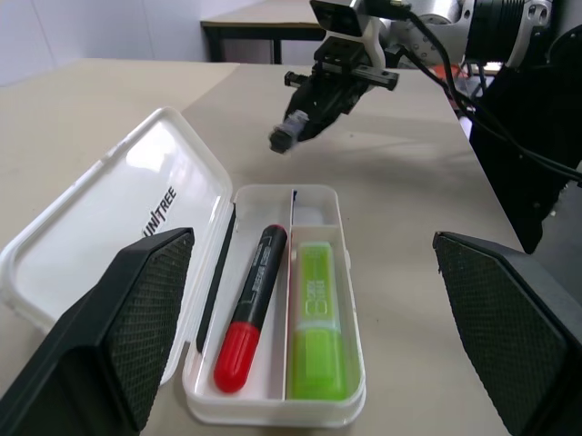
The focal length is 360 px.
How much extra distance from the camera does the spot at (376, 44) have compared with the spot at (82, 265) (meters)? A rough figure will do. Depth-wise, the spot at (376, 44) exceeds the spot at (82, 265) by 0.13m.
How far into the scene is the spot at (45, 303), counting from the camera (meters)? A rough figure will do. The camera's distance to the spot at (45, 303) comes out to 0.15m.
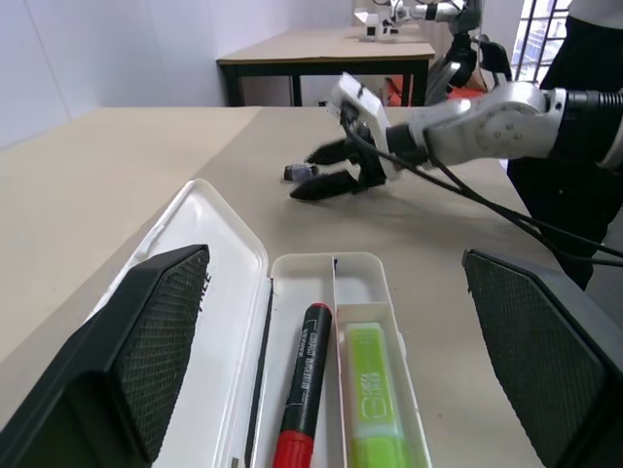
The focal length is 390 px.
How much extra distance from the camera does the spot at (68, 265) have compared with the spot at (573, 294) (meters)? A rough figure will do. Depth-wise, the spot at (68, 265) exceeds the spot at (573, 294) by 0.30m.
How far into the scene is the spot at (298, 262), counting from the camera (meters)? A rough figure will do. The camera's distance to the spot at (298, 262) comes out to 0.33m.
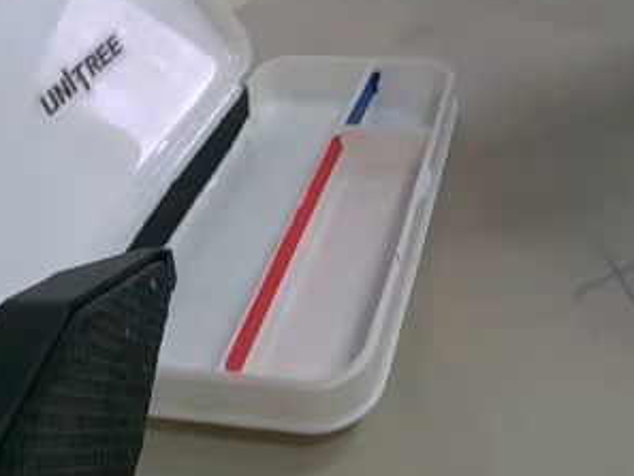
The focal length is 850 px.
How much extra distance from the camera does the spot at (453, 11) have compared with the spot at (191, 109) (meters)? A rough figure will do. Depth-wise, the spot at (453, 11) exceeds the spot at (191, 109) by 0.14m.
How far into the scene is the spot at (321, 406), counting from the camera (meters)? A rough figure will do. The camera's distance to the spot at (321, 406) comes out to 0.21m.
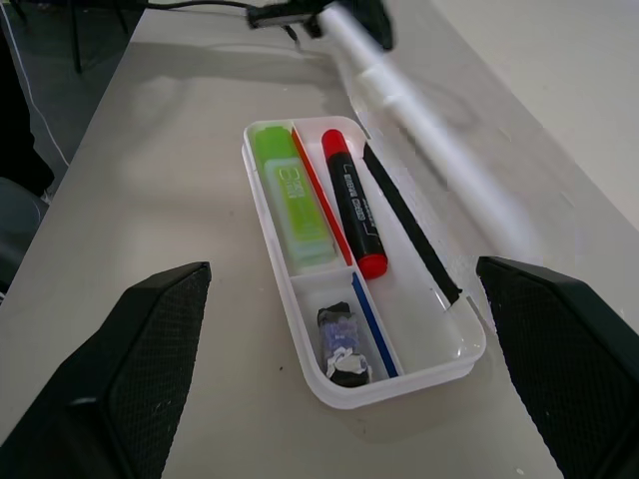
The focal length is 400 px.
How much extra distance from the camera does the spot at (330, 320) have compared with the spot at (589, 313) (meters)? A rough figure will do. Depth-wise, the spot at (330, 320) exceeds the spot at (589, 313) by 0.12m.
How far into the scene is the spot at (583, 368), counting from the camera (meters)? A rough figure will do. The camera's distance to the spot at (583, 368) comes out to 0.06m.
